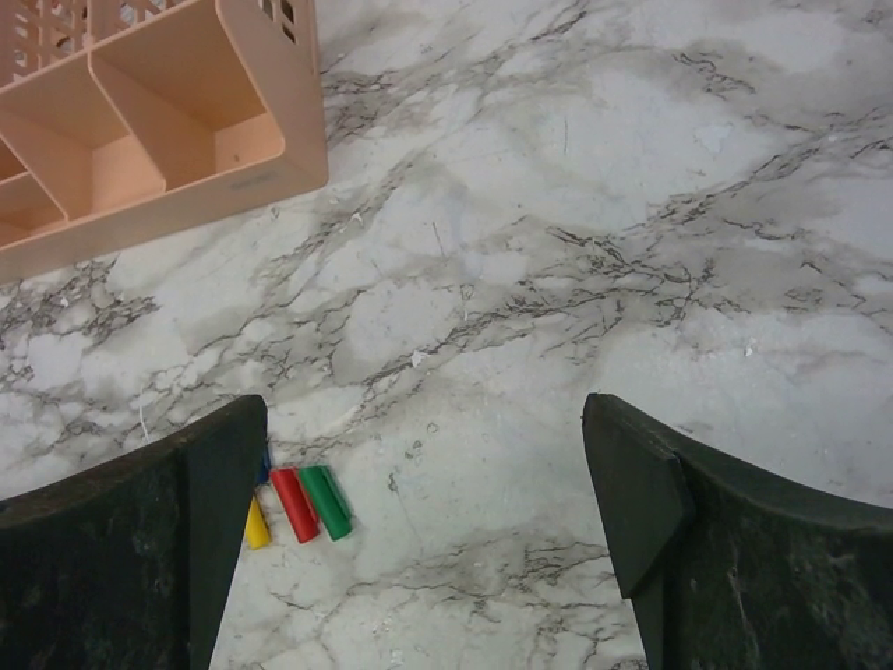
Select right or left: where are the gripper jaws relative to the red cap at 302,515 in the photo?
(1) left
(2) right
2
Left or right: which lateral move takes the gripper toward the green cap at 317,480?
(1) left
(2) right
1
